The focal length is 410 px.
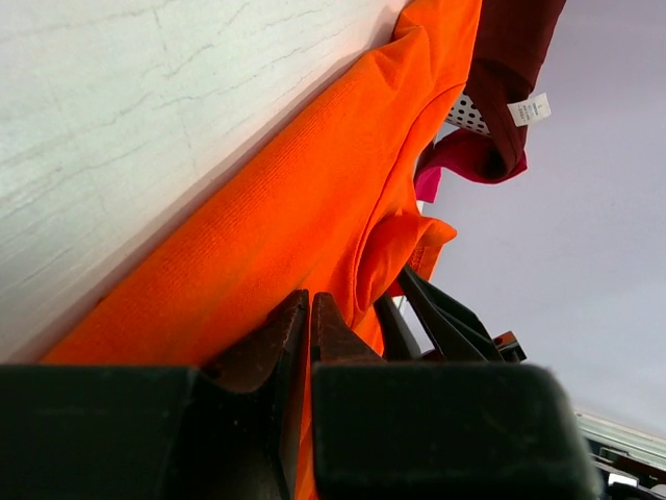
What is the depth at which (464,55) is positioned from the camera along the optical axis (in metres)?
0.259

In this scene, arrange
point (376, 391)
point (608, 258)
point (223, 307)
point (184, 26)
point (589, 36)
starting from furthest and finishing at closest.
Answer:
point (608, 258) > point (589, 36) > point (223, 307) > point (184, 26) > point (376, 391)

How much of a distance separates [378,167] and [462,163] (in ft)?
1.027

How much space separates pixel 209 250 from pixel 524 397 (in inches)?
2.54

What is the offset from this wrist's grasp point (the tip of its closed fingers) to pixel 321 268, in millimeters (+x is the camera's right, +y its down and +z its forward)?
(4, -12, 1)

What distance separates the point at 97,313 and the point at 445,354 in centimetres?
17.2

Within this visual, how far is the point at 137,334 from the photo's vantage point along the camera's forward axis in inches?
2.73

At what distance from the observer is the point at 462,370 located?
0.034 m

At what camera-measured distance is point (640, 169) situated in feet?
2.008

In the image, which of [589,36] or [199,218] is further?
[589,36]

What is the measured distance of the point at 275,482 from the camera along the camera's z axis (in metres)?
0.076

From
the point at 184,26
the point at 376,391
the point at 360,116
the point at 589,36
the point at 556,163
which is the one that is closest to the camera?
the point at 376,391

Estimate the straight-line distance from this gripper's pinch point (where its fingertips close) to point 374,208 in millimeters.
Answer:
65

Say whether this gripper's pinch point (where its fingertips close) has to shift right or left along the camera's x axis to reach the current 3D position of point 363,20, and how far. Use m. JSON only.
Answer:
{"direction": "right", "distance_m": 0.019}

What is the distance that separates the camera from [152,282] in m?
0.070

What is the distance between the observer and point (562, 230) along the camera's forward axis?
2.332 feet

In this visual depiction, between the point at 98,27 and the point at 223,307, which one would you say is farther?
the point at 223,307

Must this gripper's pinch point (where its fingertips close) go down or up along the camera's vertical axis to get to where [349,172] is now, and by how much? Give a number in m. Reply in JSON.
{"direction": "up", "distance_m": 0.047}

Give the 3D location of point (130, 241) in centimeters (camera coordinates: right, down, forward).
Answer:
(-3.1, -0.2, 6.6)

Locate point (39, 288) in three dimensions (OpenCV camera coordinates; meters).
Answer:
(-0.037, 0.004, 0.052)

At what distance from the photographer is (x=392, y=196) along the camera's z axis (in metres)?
0.213

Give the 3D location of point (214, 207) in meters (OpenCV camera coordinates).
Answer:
(-0.022, -0.009, 0.083)

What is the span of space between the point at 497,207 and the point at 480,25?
43.2 centimetres

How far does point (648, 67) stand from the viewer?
53.8 centimetres

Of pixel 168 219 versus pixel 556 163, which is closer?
pixel 168 219

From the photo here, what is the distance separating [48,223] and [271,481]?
55mm

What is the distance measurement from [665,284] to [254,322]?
846mm
